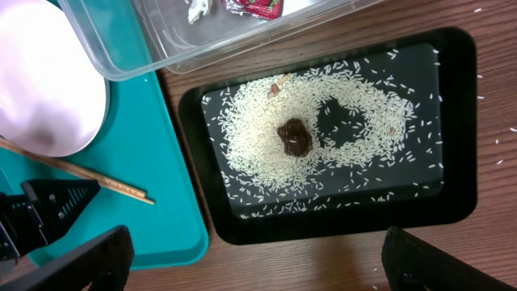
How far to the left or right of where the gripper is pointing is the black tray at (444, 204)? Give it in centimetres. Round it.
right by 21 centimetres
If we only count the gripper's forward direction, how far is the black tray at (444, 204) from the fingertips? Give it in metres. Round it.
approx. 0.16 metres
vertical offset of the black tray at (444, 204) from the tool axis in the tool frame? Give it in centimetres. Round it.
down by 11 centimetres
